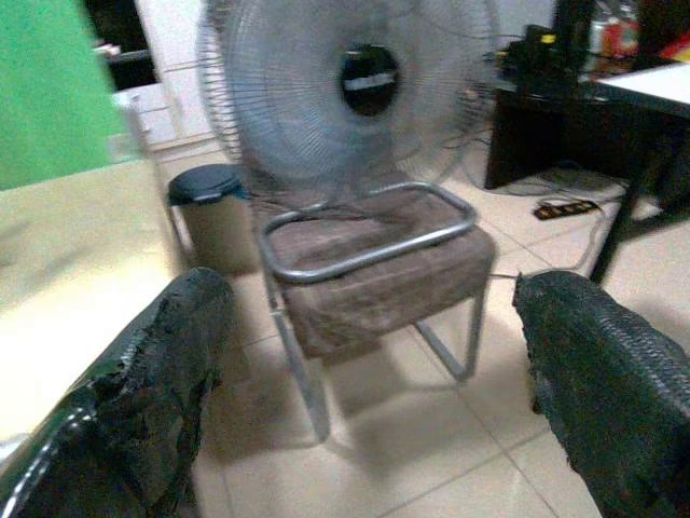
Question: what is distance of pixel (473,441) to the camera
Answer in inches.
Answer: Its depth is about 35.9 in.

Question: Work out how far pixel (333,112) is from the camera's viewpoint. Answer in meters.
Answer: The depth is 0.634 m.

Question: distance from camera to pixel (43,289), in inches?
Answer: Close to 12.8 in.

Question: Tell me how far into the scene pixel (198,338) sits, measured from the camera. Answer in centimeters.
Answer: Around 8.1 cm.

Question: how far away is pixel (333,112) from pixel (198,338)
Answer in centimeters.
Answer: About 59.6 cm apart.

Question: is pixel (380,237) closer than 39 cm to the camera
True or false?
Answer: false

